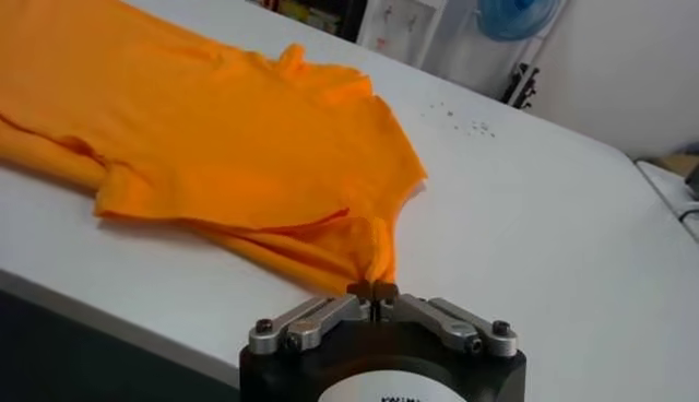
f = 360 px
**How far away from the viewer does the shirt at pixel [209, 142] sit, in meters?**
0.311

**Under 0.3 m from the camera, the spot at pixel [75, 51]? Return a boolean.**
False

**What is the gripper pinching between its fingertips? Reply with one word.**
Fabric

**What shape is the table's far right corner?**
Rounded

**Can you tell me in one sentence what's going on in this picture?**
A black and silver robotic gripper holds the edge of an orange garment lying on a white table.

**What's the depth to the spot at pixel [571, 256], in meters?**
0.347

